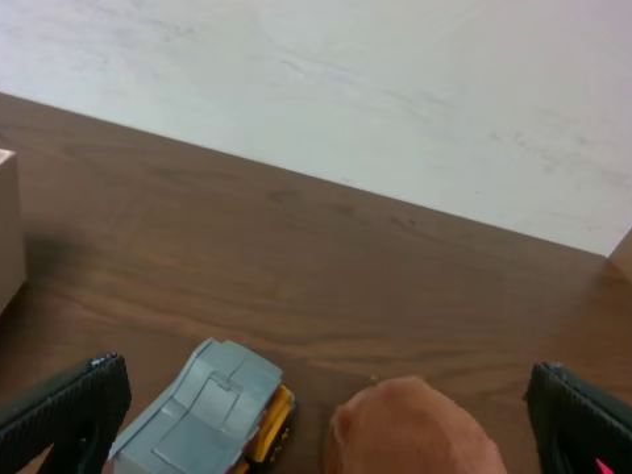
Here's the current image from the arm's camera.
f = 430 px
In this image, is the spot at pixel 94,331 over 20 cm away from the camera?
Yes.

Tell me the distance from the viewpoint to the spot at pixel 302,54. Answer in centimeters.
About 52.7 cm.

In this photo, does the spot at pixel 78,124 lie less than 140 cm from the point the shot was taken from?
Yes.

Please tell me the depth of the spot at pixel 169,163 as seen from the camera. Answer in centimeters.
About 52.4 cm.

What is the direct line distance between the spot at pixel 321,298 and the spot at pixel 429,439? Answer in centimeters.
About 20.1 cm.

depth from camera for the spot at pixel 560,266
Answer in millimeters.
About 600 mm.

